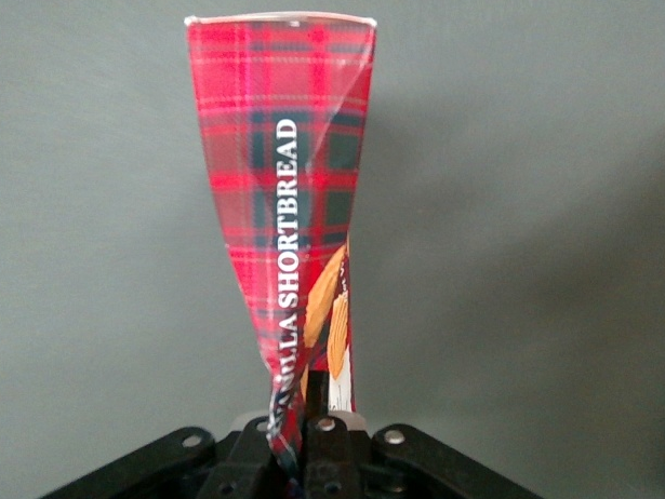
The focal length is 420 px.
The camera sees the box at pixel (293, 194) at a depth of 8.9 centimeters.
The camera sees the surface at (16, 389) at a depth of 28.4 centimeters.
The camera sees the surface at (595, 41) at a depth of 23.5 centimeters.
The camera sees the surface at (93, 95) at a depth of 23.5 centimeters.
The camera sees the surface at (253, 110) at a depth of 8.6 centimeters.
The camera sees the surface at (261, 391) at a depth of 29.0 centimeters.
